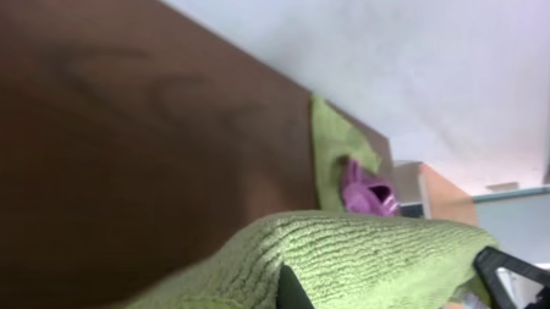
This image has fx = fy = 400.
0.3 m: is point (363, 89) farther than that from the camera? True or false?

True.

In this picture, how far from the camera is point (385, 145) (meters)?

1.037

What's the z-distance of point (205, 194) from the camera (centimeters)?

39.9

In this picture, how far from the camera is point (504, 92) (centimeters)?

81.2

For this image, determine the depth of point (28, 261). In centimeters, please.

24.2

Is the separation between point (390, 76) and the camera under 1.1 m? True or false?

True.

